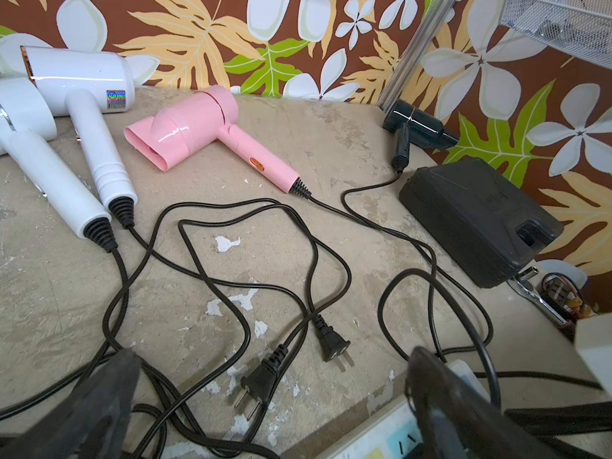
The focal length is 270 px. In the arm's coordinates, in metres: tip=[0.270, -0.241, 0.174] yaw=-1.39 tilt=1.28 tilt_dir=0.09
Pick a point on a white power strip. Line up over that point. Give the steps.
White power strip: pixel (385, 437)
Where the gripper would land: (212, 440)
Gap right in the picture ≈ 0.132 m
Gap up in the picture ≈ 0.005 m
Picture right, in the arm's axes = (cos(yaw), sin(yaw)) = (cos(-1.39), sin(-1.39)) = (0.180, -0.984)
Picture up, in the arm's axes = (-sin(yaw), cos(yaw)) = (0.984, 0.180)
Move = gap right × picture right + gap up × picture up = 0.132 × (0.180, -0.984) + 0.005 × (0.984, 0.180) = (0.029, -0.129) m
New position = tip + move = (0.270, -0.241) + (0.029, -0.129) = (0.299, -0.370) m
Length of the move = √(0.029² + (-0.129)²) = 0.132 m
Lined up before moving (within 0.02 m)? 0.132 ≥ 0.02, so no
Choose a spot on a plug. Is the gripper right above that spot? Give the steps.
Plug: pixel (333, 344)
Where the gripper would land: (212, 440)
Gap right in the picture ≈ 0.105 m
Gap up in the picture ≈ 0.073 m
Picture right, in the arm's axes = (cos(yaw), sin(yaw)) = (cos(-1.39), sin(-1.39)) = (0.180, -0.984)
Picture up, in the arm's axes = (-sin(yaw), cos(yaw)) = (0.984, 0.180)
Move = gap right × picture right + gap up × picture up = 0.105 × (0.180, -0.984) + 0.073 × (0.984, 0.180) = (0.091, -0.090) m
New position = tip + move = (0.270, -0.241) + (0.091, -0.090) = (0.361, -0.331) m
Length of the move = √(0.091² + (-0.090)²) = 0.128 m
Lined up (within 0.02 m)? 0.128 ≥ 0.02, so no
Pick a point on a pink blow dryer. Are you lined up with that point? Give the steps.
Pink blow dryer: pixel (187, 125)
Where the gripper would land: (212, 440)
Gap right in the picture ≈ -0.089 m
Gap up in the picture ≈ 0.289 m
Picture right, in the arm's axes = (cos(yaw), sin(yaw)) = (cos(-1.39), sin(-1.39)) = (0.180, -0.984)
Picture up, in the arm's axes = (-sin(yaw), cos(yaw)) = (0.984, 0.180)
Move = gap right × picture right + gap up × picture up = -0.089 × (0.180, -0.984) + 0.289 × (0.984, 0.180) = (0.268, 0.140) m
New position = tip + move = (0.270, -0.241) + (0.268, 0.140) = (0.538, -0.101) m
Length of the move = √(0.268² + 0.140²) = 0.302 m
Lined up (within 0.02 m)? 0.302 ≥ 0.02, so no
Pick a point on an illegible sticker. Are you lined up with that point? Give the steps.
Illegible sticker: pixel (116, 96)
Where the gripper would land: (212, 440)
Gap right in the picture ≈ -0.191 m
Gap up in the picture ≈ 0.334 m
Picture right, in the arm's axes = (cos(yaw), sin(yaw)) = (cos(-1.39), sin(-1.39)) = (0.180, -0.984)
Picture up, in the arm's axes = (-sin(yaw), cos(yaw)) = (0.984, 0.180)
Move = gap right × picture right + gap up × picture up = -0.191 × (0.180, -0.984) + 0.334 × (0.984, 0.180) = (0.294, 0.248) m
New position = tip + move = (0.270, -0.241) + (0.294, 0.248) = (0.564, 0.007) m
Length of the move = √(0.294² + 0.248²) = 0.385 m
Lined up (within 0.02 m)? 0.385 ≥ 0.02, so no
